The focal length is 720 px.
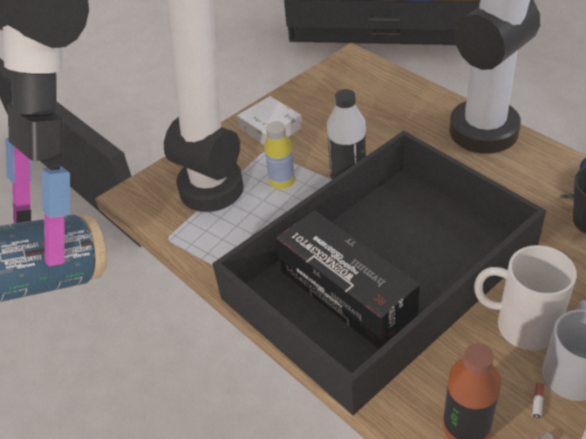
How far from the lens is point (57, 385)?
1998 millimetres

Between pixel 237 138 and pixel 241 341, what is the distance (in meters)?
1.057

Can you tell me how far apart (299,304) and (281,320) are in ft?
0.355

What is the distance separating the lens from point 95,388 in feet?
6.503

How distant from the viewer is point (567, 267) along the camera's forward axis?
0.875 metres

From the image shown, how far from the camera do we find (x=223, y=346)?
2.043 m

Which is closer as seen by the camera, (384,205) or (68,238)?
(68,238)

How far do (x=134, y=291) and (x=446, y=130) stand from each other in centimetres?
128.3

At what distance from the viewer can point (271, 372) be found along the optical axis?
6.459ft

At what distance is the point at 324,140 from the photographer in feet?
4.076

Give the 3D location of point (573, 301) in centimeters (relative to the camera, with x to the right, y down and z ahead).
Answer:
(37.6, 11.1, 96.2)

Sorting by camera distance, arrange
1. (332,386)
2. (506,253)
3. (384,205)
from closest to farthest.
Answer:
1. (332,386)
2. (506,253)
3. (384,205)

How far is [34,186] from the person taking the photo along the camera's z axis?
2594 millimetres

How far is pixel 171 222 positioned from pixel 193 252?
0.079 meters

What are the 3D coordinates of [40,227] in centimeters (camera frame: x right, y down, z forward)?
(-30.1, 1.0, 87.1)

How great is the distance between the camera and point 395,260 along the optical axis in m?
1.036

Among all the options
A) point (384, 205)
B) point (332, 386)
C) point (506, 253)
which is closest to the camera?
point (332, 386)

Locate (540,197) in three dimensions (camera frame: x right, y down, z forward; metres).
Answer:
(0.381, -0.034, 1.104)

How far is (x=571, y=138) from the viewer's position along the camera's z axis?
254.3 cm

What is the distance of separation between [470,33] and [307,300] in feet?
1.508

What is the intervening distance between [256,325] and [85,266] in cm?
23.4

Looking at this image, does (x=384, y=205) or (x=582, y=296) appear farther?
(x=384, y=205)
